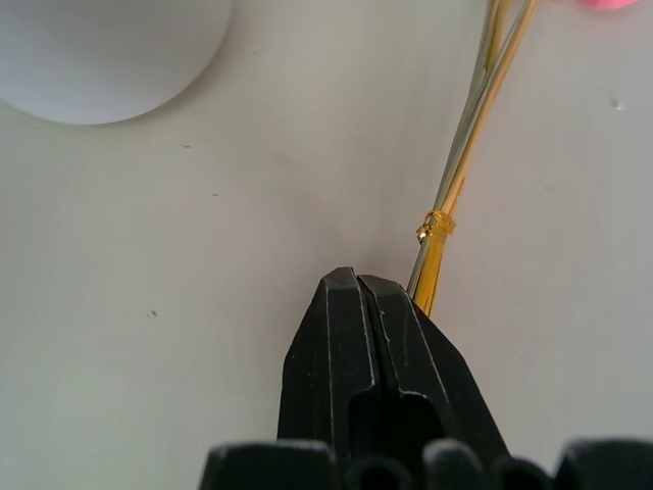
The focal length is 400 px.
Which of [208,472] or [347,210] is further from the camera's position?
[347,210]

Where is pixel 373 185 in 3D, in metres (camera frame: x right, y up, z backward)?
(0.015, 0.017, -0.118)

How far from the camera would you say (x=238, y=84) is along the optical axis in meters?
0.123

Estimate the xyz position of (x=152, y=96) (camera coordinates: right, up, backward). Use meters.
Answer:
(-0.047, 0.041, -0.113)

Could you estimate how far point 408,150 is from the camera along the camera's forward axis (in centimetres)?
11.9

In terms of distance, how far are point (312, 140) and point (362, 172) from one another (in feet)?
0.059

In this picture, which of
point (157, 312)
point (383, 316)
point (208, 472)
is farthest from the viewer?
point (157, 312)

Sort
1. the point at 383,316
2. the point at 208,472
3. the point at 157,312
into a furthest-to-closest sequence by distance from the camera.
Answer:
the point at 157,312 > the point at 383,316 > the point at 208,472

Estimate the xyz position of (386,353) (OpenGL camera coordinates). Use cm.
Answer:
(1.0, -1.8, -6.4)

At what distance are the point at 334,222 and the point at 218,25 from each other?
0.066 metres

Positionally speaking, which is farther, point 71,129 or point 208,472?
point 71,129

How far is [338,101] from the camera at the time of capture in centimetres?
12.3

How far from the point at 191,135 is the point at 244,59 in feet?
0.095

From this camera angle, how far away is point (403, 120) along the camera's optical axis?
12.1 cm

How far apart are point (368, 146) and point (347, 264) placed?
3.6 centimetres

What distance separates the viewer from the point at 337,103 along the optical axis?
0.404 feet

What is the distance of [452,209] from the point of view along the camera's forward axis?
11.2 cm

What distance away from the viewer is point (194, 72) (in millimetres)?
114

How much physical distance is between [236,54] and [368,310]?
0.307 feet

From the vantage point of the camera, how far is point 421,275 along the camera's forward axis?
0.092m

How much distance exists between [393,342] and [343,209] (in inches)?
2.30

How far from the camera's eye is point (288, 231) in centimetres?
11.7

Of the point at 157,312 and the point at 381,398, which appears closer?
the point at 381,398
